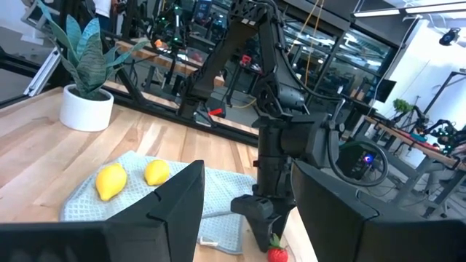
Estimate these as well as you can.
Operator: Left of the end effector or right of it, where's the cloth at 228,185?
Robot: Left.
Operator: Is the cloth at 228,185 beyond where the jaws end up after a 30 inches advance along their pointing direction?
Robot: No.
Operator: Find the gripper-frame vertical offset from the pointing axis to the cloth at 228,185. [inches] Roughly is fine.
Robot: Down: 10 inches.
